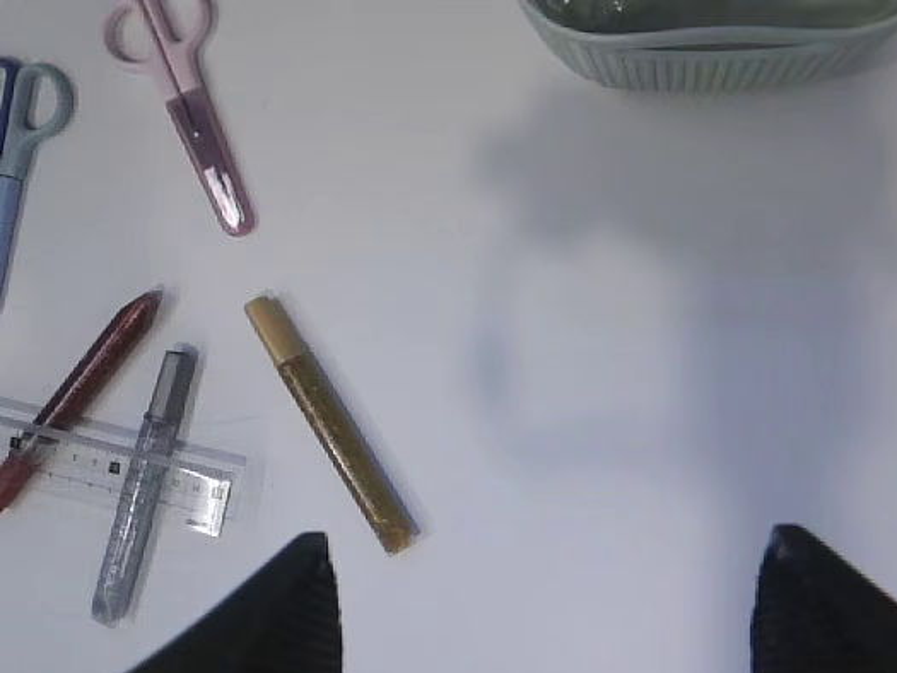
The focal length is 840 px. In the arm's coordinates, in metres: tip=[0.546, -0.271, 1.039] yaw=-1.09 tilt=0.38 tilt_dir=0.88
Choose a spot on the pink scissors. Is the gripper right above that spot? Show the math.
Pink scissors: at (173, 64)
Spot straight below the gripper: (616, 390)
Error right in the image ≈ -0.205 m
Error up in the image ≈ 0.148 m
Image right, in the arm's axes = (cos(yaw), sin(yaw)) = (cos(-1.09), sin(-1.09)) = (0.462, -0.887)
Image up, in the arm's axes = (-sin(yaw), cos(yaw)) = (0.887, 0.462)
Move = error right × image right + error up × image up = -0.205 × (0.462, -0.887) + 0.148 × (0.887, 0.462) = (0.037, 0.250) m
New position = tip + move = (0.546, -0.271) + (0.037, 0.250) = (0.583, -0.021) m
Length of the move = √(0.037² + 0.250²) = 0.253 m
Lined up (within 0.02 m)? 0.253 ≥ 0.02, so no
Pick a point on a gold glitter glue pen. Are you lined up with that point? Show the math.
Gold glitter glue pen: at (347, 448)
Spot straight below the gripper: (616, 390)
Error right in the image ≈ -0.119 m
Error up in the image ≈ -0.026 m
Image right, in the arm's axes = (cos(yaw), sin(yaw)) = (cos(-1.09), sin(-1.09)) = (0.462, -0.887)
Image up, in the arm's axes = (-sin(yaw), cos(yaw)) = (0.887, 0.462)
Move = error right × image right + error up × image up = -0.119 × (0.462, -0.887) + (-0.026) × (0.887, 0.462) = (-0.078, 0.094) m
New position = tip + move = (0.546, -0.271) + (-0.078, 0.094) = (0.468, -0.177) m
Length of the move = √((-0.078)² + 0.094²) = 0.122 m
Lined up (within 0.02 m)? 0.122 ≥ 0.02, so no
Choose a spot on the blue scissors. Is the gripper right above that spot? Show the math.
Blue scissors: at (21, 137)
Spot straight below the gripper: (616, 390)
Error right in the image ≈ -0.281 m
Error up in the image ≈ 0.116 m
Image right, in the arm's axes = (cos(yaw), sin(yaw)) = (cos(-1.09), sin(-1.09)) = (0.462, -0.887)
Image up, in the arm's axes = (-sin(yaw), cos(yaw)) = (0.887, 0.462)
Move = error right × image right + error up × image up = -0.281 × (0.462, -0.887) + 0.116 × (0.887, 0.462) = (-0.027, 0.303) m
New position = tip + move = (0.546, -0.271) + (-0.027, 0.303) = (0.519, 0.032) m
Length of the move = √((-0.027)² + 0.303²) = 0.304 m
Lined up (within 0.02 m)? 0.304 ≥ 0.02, so no
